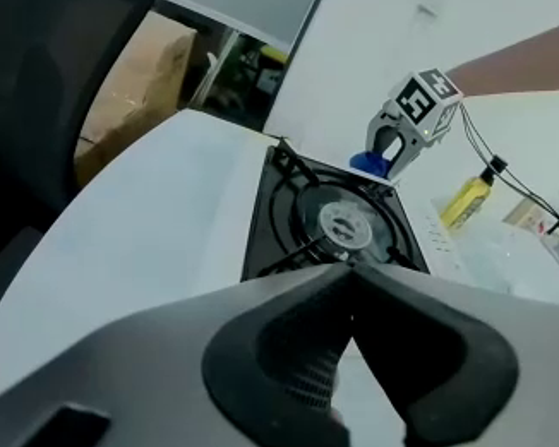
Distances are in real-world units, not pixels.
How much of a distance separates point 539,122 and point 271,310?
1610 mm

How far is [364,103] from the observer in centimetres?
93.8

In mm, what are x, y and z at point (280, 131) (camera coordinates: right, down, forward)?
(-7, -391, 1074)

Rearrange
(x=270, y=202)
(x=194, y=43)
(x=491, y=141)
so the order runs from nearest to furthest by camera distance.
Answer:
(x=270, y=202), (x=491, y=141), (x=194, y=43)

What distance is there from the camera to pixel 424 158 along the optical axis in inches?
42.33

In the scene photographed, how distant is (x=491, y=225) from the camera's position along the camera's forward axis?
23.46 inches

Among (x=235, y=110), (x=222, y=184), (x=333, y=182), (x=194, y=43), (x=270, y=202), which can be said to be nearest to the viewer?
(x=270, y=202)

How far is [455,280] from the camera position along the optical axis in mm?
289

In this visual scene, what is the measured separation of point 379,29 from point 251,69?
130.8cm

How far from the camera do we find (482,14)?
22.23 inches

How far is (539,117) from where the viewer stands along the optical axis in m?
0.822

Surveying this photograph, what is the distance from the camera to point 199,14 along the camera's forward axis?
42.62 inches

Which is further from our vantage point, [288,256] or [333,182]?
[333,182]

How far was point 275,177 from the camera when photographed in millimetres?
313

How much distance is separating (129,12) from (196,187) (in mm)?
304

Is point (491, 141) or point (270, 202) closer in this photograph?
point (270, 202)

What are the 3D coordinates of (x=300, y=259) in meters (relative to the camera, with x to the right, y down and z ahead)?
(0.019, 0.033, 0.243)

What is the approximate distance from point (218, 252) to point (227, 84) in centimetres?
200.7

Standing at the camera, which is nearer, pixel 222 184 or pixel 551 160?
pixel 222 184

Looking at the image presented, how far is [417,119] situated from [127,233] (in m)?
0.386

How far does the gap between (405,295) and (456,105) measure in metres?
0.324

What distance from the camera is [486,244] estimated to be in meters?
0.521

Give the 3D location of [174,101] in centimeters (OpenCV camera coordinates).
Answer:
(-51.3, -52.6, 111.6)
